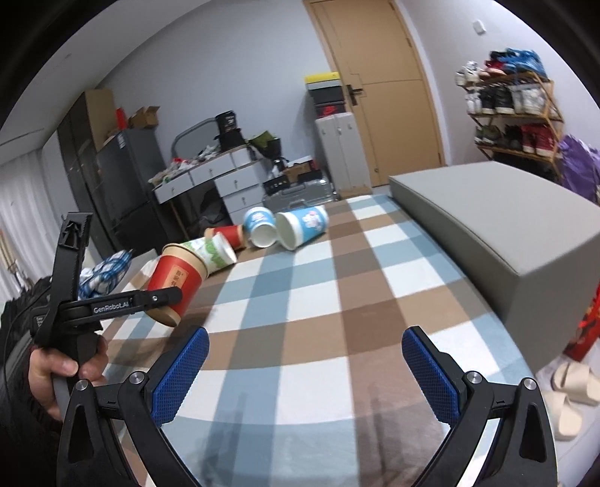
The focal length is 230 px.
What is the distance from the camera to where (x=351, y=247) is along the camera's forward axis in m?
0.361

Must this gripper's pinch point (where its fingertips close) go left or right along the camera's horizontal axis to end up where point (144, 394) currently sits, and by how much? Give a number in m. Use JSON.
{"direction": "left", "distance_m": 0.057}

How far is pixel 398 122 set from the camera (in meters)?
1.699

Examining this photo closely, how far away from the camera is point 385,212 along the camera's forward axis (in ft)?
1.453

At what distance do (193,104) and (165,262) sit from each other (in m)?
2.214

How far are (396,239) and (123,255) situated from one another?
706 millimetres

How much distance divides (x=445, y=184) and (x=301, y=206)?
1.155 metres

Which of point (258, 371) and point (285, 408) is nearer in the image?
point (285, 408)

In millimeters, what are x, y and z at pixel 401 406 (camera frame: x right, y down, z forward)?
(70, 107, 135)

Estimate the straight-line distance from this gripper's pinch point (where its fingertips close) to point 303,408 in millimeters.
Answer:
87

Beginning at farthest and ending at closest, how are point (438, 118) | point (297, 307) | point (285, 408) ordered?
point (438, 118) → point (297, 307) → point (285, 408)

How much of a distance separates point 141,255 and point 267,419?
0.679 metres

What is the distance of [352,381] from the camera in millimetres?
169

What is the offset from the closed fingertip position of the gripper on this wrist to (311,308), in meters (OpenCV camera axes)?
(0.004, 0.019, 0.135)

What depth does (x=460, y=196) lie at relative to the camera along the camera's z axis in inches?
11.50

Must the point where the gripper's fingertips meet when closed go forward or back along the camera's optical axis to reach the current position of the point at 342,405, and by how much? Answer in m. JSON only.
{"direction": "forward", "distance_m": 0.023}

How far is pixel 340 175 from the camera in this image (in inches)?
61.10

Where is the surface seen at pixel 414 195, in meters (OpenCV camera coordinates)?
(0.185, -0.111, 0.356)

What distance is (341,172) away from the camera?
5.061 feet

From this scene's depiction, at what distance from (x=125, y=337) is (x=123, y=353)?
2.06 inches

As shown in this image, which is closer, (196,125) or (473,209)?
(473,209)

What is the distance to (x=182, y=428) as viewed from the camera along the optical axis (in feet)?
0.500

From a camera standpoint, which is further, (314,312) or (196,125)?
(196,125)

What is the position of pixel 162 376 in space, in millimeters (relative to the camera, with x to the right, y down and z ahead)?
(-53, 43, 65)

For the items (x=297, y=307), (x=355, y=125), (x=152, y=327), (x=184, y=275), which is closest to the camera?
(x=184, y=275)

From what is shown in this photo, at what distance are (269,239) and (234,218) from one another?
1433 mm

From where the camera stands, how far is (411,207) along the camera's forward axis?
1.268 ft
